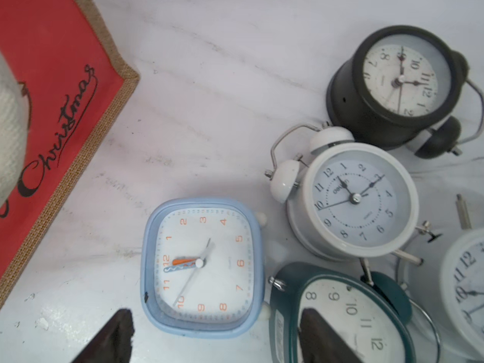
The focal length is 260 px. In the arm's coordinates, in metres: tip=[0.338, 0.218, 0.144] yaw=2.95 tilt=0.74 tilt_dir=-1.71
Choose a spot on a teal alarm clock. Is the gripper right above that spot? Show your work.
Teal alarm clock: pixel (367, 314)
Going straight down, the gripper lands at: (223, 292)
Error right in the image ≈ 0.097 m
Error up in the image ≈ -0.011 m
Image right, in the arm's axes = (cos(yaw), sin(yaw)) = (cos(2.95), sin(2.95)) = (-0.982, 0.190)
Image up, in the arm's axes = (-sin(yaw), cos(yaw)) = (-0.190, -0.982)
Move = error right × image right + error up × image up = 0.097 × (-0.982, 0.190) + (-0.011) × (-0.190, -0.982) = (-0.093, 0.029) m
Target = tip + move = (0.338, 0.218) + (-0.093, 0.029) = (0.245, 0.247) m
Length of the move = √((-0.093)² + 0.029²) = 0.097 m
Lined up (within 0.02 m)? 0.097 ≥ 0.02, so no
